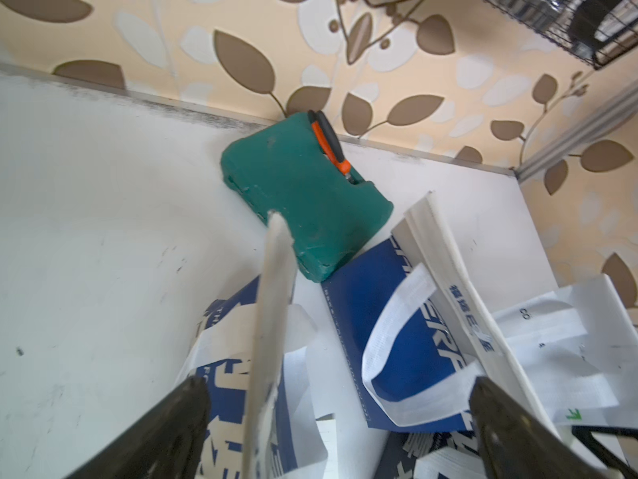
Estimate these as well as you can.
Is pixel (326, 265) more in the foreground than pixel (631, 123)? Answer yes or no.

yes

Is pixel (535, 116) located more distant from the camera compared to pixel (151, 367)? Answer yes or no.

yes

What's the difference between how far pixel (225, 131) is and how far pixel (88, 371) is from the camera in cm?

17.1 centimeters

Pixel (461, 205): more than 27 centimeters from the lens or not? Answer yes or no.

yes

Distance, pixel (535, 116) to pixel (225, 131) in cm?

66.5 centimeters

